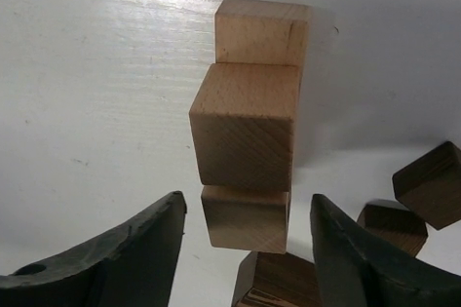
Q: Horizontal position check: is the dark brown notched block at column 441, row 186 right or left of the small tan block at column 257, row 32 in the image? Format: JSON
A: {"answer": "right"}
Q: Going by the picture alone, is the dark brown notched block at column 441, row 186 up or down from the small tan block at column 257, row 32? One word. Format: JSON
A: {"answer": "down"}
